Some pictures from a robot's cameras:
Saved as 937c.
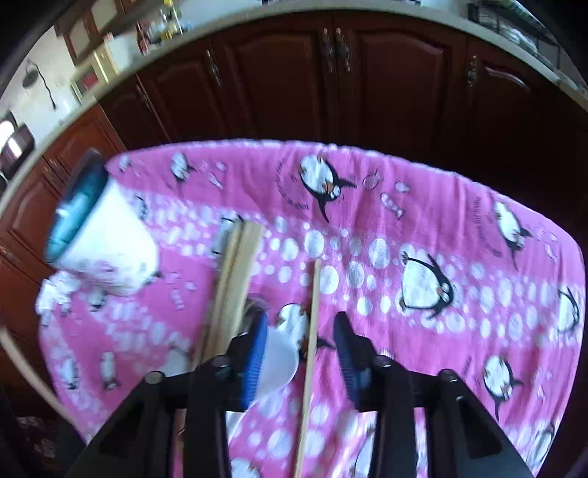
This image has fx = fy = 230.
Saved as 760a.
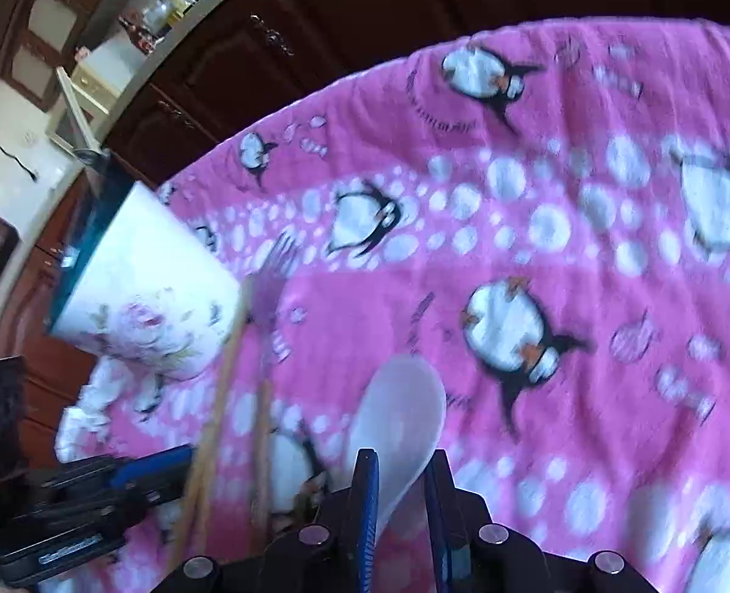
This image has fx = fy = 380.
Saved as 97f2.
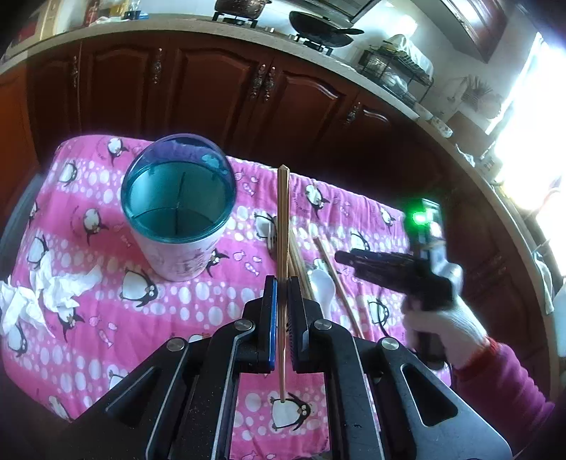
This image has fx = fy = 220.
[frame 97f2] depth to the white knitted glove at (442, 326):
166 millimeters
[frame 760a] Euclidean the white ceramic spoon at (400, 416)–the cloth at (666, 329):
98 millimeters
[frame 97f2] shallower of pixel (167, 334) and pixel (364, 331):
Pixel (167, 334)
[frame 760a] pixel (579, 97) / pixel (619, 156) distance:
35 millimeters
